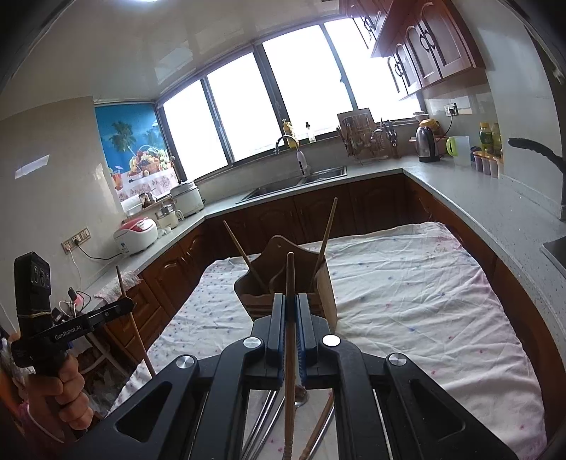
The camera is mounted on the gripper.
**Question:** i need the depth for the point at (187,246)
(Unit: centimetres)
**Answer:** Approximately 137.3 cm.

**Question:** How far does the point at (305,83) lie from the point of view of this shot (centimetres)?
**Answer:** The point at (305,83) sits about 158.6 cm away.

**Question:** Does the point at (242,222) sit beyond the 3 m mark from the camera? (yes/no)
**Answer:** No

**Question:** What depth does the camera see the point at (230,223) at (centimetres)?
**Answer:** Approximately 155.0 cm.

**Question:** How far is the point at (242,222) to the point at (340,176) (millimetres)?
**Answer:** Best guess: 738 mm.

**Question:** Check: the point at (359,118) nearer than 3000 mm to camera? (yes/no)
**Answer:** Yes

